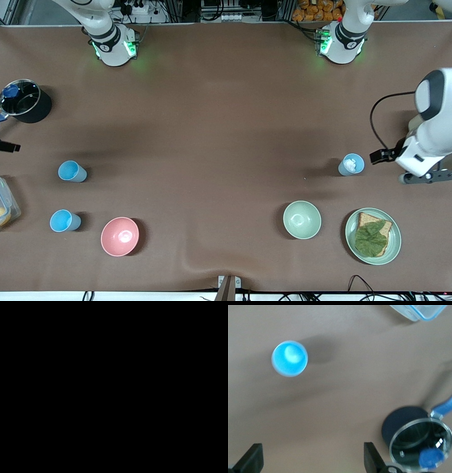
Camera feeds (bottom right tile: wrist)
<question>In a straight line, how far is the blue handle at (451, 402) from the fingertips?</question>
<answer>39.6cm.</answer>
